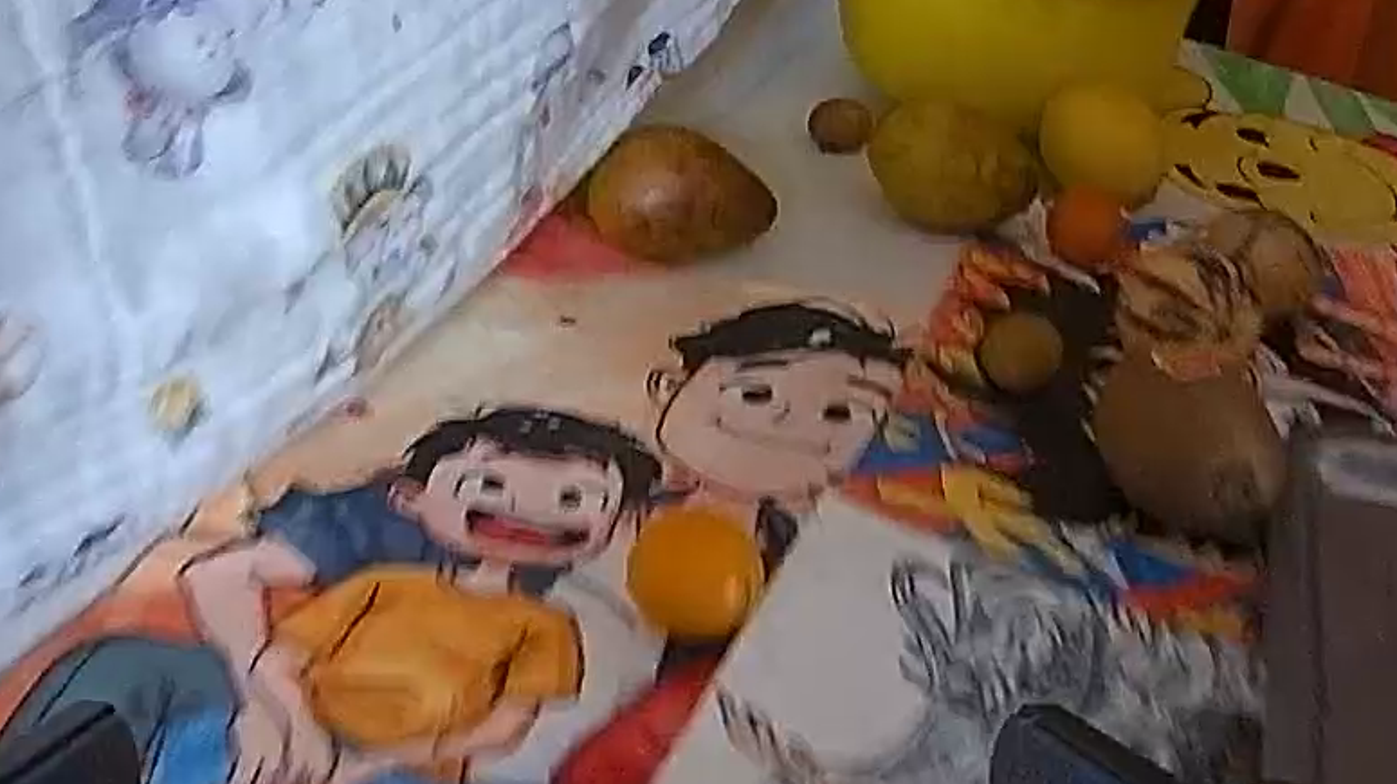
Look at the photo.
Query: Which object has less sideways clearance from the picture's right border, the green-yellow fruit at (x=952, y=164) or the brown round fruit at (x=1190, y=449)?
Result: the brown round fruit
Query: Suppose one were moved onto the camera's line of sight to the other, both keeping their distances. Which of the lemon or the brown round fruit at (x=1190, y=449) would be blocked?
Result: the lemon
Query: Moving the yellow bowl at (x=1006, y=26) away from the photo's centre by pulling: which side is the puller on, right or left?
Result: right
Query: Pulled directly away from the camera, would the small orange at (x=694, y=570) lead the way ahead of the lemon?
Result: no
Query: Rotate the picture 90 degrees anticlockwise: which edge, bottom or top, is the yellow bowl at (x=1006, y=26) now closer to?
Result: top
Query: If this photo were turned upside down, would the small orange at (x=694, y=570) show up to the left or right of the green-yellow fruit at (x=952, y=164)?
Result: right
